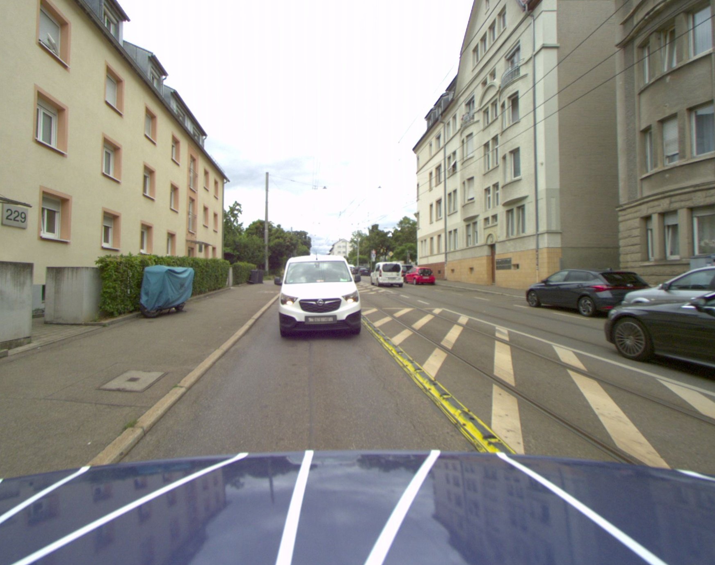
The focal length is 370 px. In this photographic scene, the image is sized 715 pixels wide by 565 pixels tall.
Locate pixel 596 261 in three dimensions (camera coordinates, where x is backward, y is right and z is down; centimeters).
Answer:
(-2067, 1185, -110)

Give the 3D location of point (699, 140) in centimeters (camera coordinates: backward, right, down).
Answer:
(-1353, 1095, -467)

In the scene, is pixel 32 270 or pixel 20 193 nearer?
pixel 20 193

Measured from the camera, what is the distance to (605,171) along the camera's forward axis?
68.0 feet

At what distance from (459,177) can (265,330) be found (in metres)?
26.4

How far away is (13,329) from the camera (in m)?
5.34

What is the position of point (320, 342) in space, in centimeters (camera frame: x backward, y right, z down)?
(-819, -87, 130)

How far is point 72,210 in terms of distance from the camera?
1024 centimetres

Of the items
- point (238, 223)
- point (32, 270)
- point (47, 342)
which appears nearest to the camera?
point (47, 342)

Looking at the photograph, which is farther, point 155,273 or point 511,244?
point 511,244

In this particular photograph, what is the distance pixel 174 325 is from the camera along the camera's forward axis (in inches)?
357

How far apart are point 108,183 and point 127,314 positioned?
6.31 m

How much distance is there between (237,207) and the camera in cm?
3961

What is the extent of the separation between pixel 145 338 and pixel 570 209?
2065 centimetres

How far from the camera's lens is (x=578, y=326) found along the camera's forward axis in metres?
11.3

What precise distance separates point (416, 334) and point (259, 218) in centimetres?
3156

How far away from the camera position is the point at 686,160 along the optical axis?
13.4 m

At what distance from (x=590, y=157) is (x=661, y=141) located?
6681mm

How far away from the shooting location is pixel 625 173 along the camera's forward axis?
1623 cm

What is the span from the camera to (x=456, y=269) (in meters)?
32.1

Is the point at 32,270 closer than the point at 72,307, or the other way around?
the point at 72,307

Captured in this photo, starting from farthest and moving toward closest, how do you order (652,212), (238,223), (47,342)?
(238,223) > (652,212) > (47,342)

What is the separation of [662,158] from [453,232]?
1880 cm
